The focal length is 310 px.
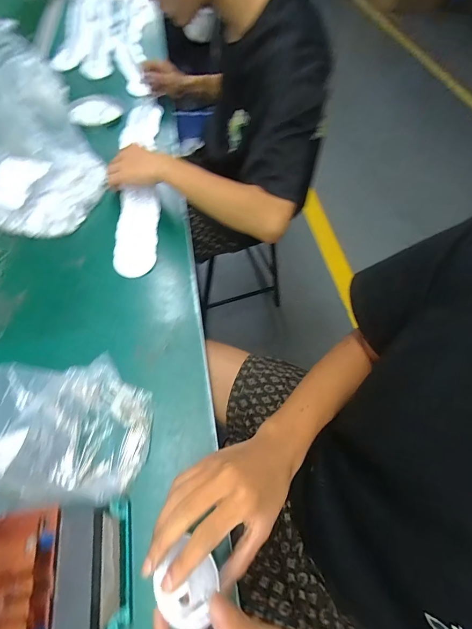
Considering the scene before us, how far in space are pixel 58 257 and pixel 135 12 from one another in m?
1.077

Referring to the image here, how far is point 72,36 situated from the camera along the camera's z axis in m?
0.955

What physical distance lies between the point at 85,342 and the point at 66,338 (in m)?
0.030

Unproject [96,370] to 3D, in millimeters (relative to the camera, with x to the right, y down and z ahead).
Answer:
(-184, 74, 396)

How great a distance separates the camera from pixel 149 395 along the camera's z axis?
15.39 inches

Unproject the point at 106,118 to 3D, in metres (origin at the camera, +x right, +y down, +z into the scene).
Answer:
(-0.368, -0.551, 0.839)

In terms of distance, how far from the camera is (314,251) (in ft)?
4.582

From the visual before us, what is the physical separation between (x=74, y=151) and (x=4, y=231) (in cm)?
20.3

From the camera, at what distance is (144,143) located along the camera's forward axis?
674mm

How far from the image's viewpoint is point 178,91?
79.2 centimetres

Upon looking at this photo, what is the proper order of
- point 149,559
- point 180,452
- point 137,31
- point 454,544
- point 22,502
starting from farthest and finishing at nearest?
point 137,31 → point 180,452 → point 22,502 → point 149,559 → point 454,544

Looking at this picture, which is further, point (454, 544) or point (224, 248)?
point (224, 248)

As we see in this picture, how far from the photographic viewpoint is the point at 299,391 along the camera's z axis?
39.9 cm

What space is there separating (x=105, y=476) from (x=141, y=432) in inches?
2.31

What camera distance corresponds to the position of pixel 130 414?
37.3cm

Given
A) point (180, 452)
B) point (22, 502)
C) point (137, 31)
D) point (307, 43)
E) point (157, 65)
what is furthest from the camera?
point (137, 31)

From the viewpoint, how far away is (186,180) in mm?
505

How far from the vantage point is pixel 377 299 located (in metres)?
0.370

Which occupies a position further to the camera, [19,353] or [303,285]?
[303,285]

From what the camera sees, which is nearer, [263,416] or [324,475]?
[324,475]

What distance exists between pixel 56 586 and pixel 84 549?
3.0cm

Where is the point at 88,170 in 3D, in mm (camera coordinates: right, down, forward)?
(-285, -277, 575)

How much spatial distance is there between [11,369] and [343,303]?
4.521ft
